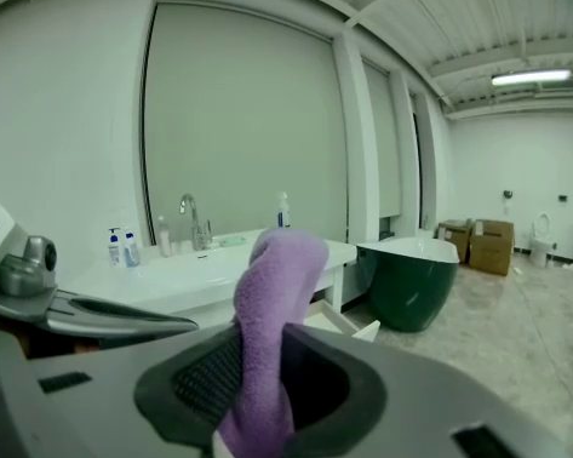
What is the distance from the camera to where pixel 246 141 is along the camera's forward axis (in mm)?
1064

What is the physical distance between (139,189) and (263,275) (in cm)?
101.9

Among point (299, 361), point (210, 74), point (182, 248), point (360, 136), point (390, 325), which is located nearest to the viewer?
point (299, 361)

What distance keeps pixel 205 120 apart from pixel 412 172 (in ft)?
7.267

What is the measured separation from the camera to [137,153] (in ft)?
2.348

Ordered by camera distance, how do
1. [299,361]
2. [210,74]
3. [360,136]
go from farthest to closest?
1. [360,136]
2. [210,74]
3. [299,361]

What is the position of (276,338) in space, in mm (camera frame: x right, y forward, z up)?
(-4, 91, -60)

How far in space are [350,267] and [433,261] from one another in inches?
25.15

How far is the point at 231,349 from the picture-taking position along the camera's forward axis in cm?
7.9

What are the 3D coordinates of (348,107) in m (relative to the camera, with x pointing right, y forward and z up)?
(0.563, 1.427, 1.070)

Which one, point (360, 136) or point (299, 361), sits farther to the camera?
point (360, 136)

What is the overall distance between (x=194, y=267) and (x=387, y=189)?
2.037 m

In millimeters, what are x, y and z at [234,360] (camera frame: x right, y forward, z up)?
(-26, 81, -69)

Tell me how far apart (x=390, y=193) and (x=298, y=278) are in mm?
2247

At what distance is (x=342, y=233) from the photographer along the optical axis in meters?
1.633

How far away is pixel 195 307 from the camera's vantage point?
0.409m

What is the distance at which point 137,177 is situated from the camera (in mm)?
717

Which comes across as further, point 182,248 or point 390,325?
point 390,325

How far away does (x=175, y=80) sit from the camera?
0.774 meters

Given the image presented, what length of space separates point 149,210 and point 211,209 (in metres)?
0.347

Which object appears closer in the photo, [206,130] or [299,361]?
[299,361]

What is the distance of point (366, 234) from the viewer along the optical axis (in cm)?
152.4

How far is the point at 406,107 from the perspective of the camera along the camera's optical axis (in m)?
1.802
